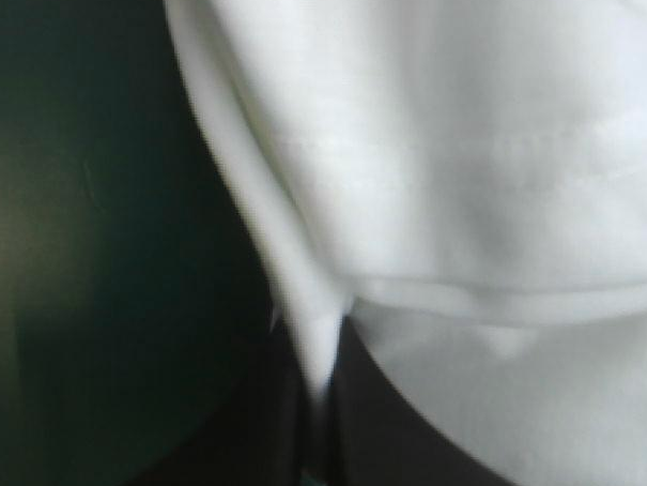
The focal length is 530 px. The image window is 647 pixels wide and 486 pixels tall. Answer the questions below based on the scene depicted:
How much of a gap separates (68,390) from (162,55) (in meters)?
0.08

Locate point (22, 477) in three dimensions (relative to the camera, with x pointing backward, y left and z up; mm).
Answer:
(-124, 69, -54)

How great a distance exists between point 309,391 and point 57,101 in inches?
3.10

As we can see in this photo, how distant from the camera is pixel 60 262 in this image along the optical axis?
11.6 cm

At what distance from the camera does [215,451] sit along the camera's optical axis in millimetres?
69

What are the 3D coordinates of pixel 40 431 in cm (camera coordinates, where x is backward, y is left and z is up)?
(-12.2, 6.4, -4.3)

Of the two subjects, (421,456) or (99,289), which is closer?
(421,456)

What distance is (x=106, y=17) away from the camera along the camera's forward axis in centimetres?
10.8

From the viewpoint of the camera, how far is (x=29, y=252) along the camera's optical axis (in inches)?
4.51

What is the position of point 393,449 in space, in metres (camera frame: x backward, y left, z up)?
(-0.070, -0.009, -0.026)

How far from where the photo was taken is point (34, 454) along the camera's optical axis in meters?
0.12

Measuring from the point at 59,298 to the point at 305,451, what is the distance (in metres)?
0.06

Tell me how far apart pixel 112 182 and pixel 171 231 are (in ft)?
0.05

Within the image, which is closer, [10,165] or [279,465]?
[279,465]

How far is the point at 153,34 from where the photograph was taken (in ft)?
0.36

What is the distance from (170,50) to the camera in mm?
111

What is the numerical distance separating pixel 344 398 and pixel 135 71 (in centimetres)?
7.9

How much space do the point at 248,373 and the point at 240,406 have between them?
0.035 ft

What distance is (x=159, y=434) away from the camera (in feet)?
0.42

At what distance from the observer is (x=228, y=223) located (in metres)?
0.12

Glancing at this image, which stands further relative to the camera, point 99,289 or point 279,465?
point 99,289
